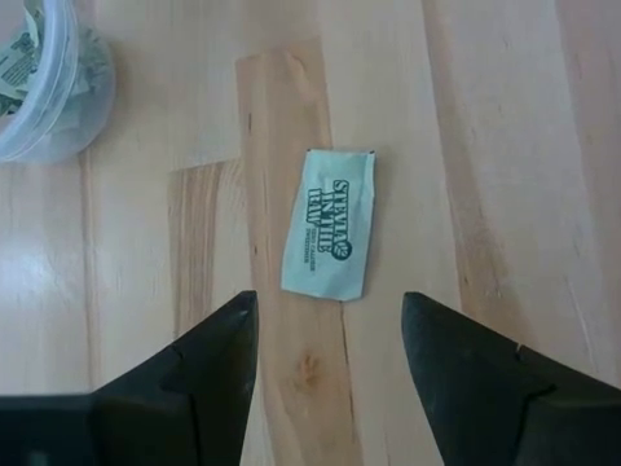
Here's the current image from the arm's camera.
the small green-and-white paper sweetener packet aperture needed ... 3.4 cm.
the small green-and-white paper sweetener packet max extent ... 6.1 cm.
